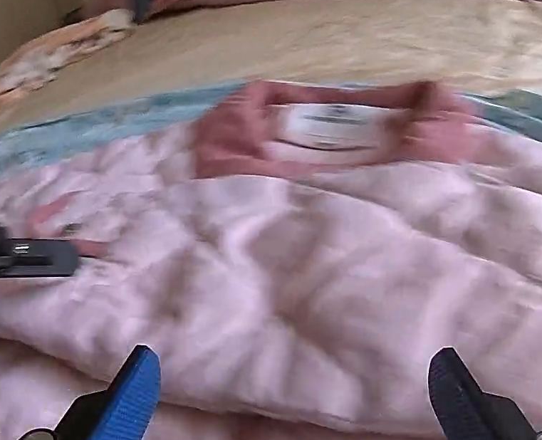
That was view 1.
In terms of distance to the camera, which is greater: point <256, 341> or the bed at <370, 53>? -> bed at <370, 53>
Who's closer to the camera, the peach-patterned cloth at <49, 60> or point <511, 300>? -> point <511, 300>
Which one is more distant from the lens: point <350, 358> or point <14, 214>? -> point <14, 214>
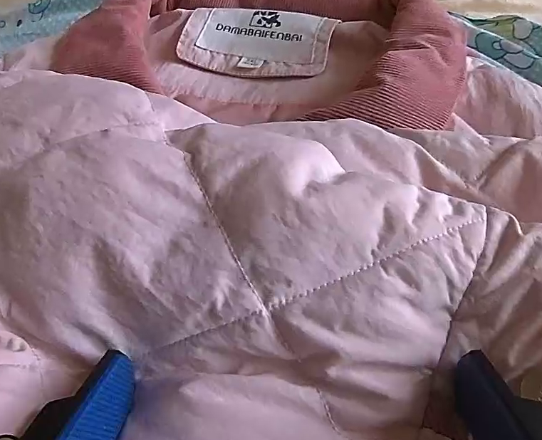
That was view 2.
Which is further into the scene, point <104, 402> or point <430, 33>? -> point <430, 33>
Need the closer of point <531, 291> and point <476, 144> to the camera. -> point <531, 291>
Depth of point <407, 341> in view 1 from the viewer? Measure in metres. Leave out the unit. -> 0.150
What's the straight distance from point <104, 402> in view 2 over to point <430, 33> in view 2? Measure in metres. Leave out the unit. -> 0.223
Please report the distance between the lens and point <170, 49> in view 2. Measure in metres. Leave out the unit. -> 0.237
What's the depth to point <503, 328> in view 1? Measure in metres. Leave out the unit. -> 0.142
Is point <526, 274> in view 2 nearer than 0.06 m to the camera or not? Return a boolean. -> False
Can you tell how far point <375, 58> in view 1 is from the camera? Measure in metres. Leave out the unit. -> 0.569
